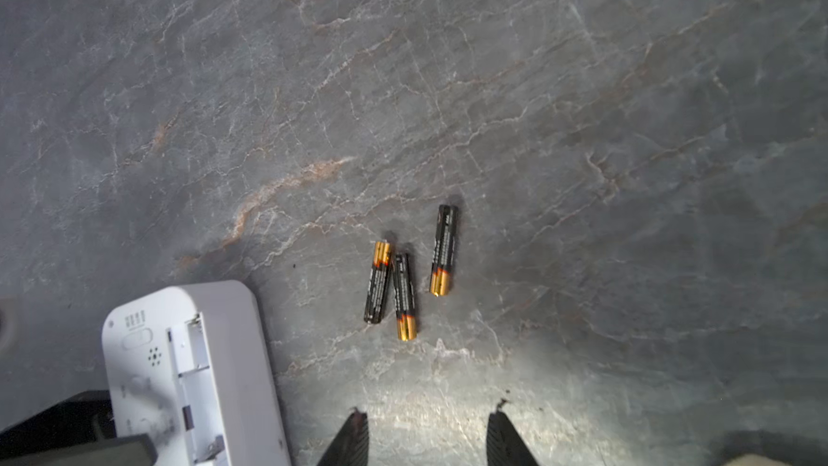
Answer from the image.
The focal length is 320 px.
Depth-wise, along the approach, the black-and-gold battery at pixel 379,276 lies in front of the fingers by 87 mm.
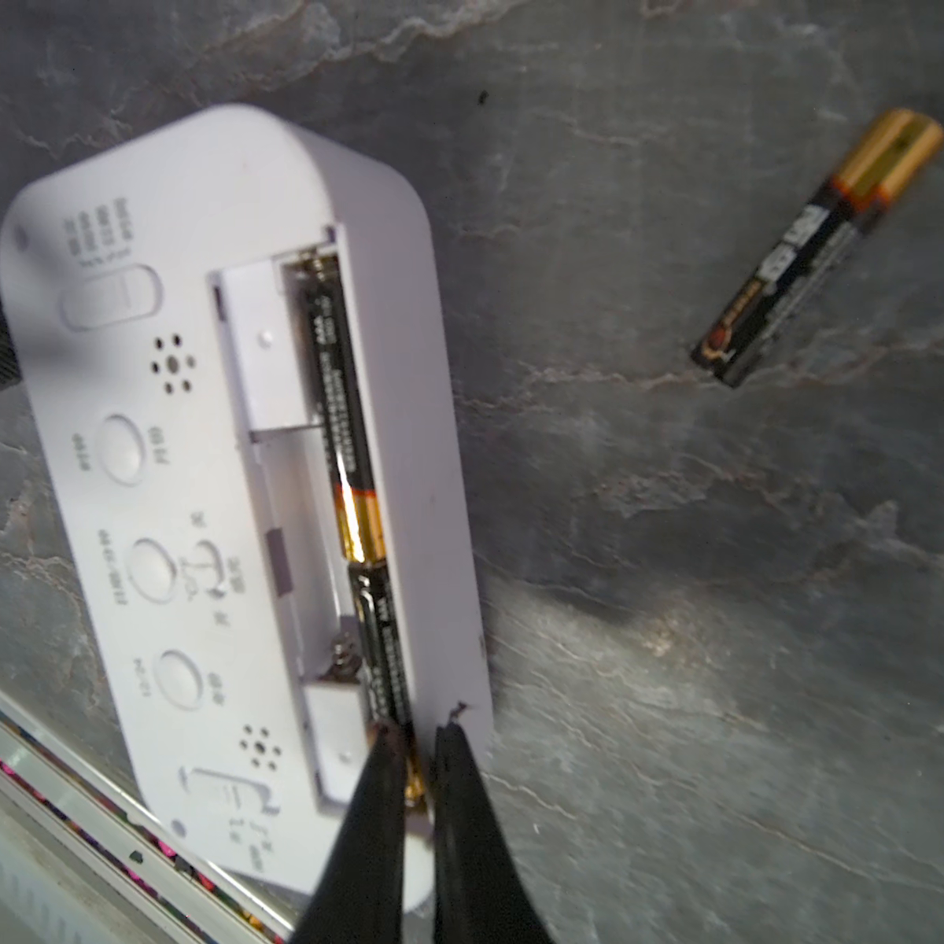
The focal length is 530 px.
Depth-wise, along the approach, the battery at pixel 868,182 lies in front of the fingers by 28 mm.
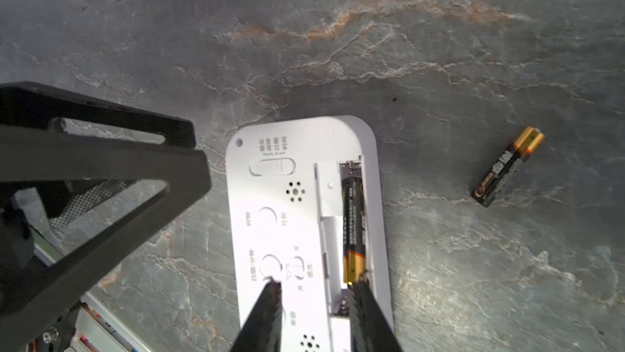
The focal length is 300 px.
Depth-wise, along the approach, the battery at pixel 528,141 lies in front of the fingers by 65 mm.
